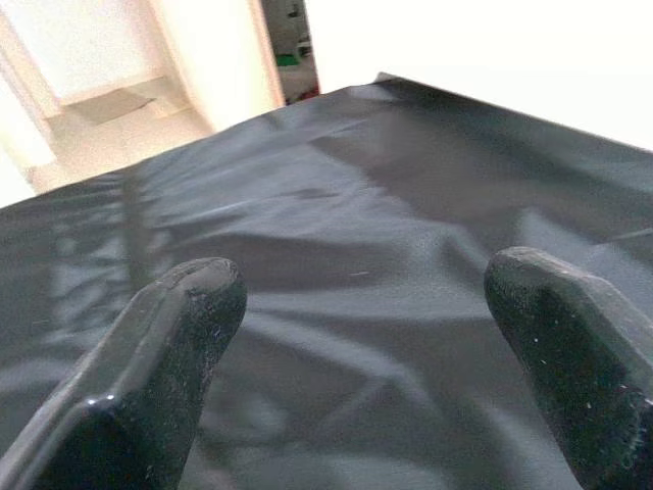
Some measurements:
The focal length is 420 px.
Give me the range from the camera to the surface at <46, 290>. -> about 260 mm
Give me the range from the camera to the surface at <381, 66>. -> about 405 mm
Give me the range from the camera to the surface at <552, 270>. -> about 78 mm
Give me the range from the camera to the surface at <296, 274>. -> about 214 mm
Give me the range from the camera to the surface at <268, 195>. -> about 292 mm
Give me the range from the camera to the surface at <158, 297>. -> about 74 mm
